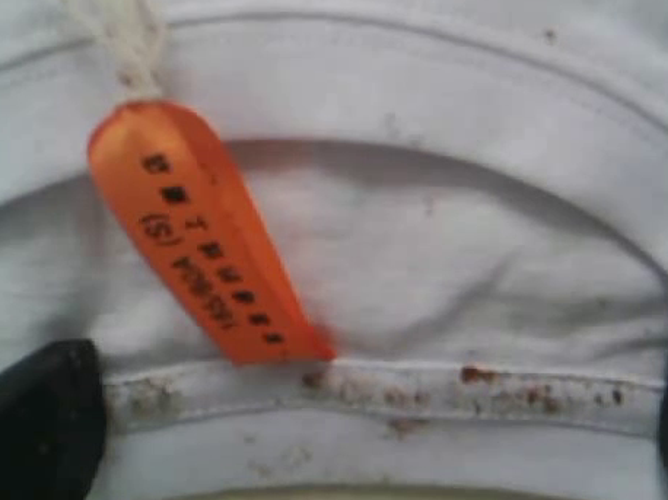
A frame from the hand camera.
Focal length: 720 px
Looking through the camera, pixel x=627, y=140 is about 0.104 metres away.
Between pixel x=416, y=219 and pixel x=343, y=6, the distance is 0.033 metres.
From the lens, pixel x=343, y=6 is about 0.098 metres away.
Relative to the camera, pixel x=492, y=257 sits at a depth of 0.110 metres.
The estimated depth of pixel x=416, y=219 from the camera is 0.110 metres.
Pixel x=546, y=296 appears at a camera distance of 0.113 metres.
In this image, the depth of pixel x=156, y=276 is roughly 0.115 metres.
